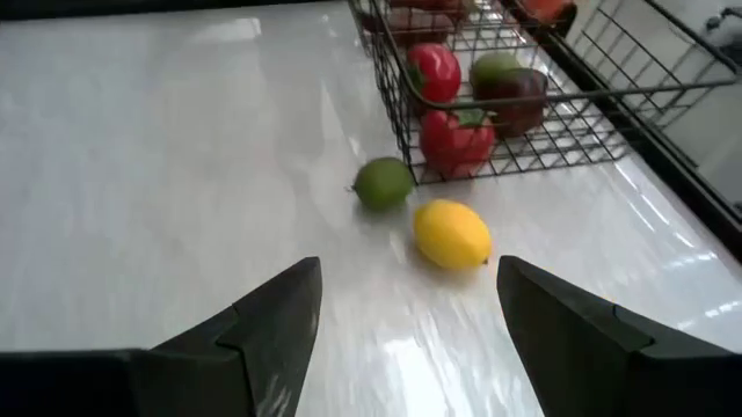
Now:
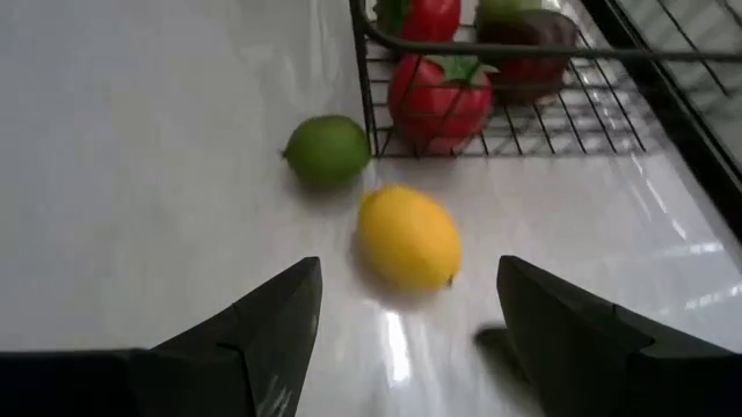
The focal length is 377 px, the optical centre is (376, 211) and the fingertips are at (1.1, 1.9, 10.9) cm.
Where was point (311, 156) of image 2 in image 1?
[372, 187]
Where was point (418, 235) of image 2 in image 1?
[458, 229]
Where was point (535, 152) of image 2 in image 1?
[531, 168]
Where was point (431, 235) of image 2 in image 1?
[466, 230]
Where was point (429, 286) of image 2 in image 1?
[468, 267]
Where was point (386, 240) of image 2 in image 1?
[437, 235]
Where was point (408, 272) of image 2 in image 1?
[455, 255]
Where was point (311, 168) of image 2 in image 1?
[374, 195]
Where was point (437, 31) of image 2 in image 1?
[447, 91]
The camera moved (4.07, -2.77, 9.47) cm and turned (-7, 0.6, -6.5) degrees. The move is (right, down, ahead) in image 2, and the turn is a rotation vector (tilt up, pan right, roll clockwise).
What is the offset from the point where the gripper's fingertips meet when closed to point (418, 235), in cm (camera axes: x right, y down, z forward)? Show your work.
In image 1: (458, 229)
Lens distortion: small
Without the rotation = (458, 229) rotated by (7, -0.6, 6.5) degrees = (454, 192)
Parallax in y = 192 - 235 = -43 px
Pixels from centre = 192 - 211 = -19 px
Depth = (focal length * move down - pixels from centre * move ahead) / parallax = (377 * (-2.77) - (-19) * 9.47) / (-43) = (-1044.29 - (-179.93)) / (-43) = -864.36 / (-43) = 20.1 cm
Right of the camera = (x - centre x) * depth / focal length = (418 - 376) * 20.1 / 377 = 2.2 cm
Down from the camera = (y - centre y) * depth / focal length = (235 - 211) * 20.1 / 377 = 1.3 cm
From the fingertips = (right, down, depth) - fingertips = (2.2, 1.3, 20.1) - (1.1, 1.9, 10.9) = (1.1, -0.6, 9.2) cm
Between the fingers? no
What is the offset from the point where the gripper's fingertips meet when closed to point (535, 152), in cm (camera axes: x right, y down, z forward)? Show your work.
In image 1: (531, 168)
Lens distortion: small, but the shift is too small to rely on once the turn is undone
Estimated depth ≈ 30.8 cm
Right of the camera = (x - centre x) * depth / focal length = (535 - 376) * 30.8 / 377 = 13.0 cm
Down from the camera = (y - centre y) * depth / focal length = (152 - 211) * 30.8 / 377 = -4.8 cm
From the fingertips = (right, down, depth) - fingertips = (13.0, -4.8, 30.8) - (1.1, 1.9, 10.9) = (11.9, -6.7, 19.9) cm
Between the fingers? no
